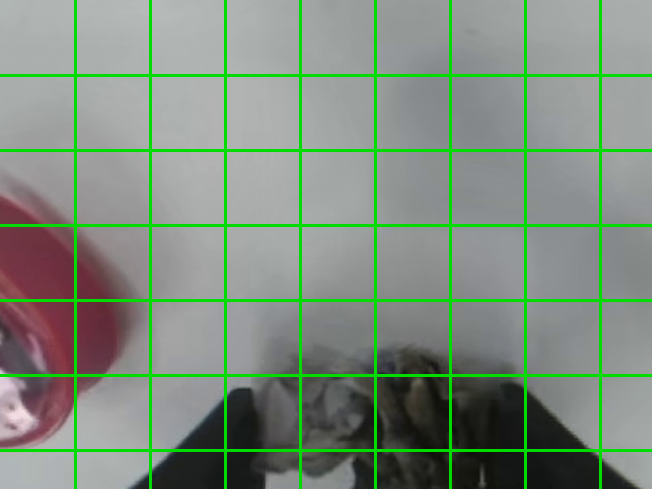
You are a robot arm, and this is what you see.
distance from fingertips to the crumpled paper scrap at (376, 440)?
Approximately 1.1cm
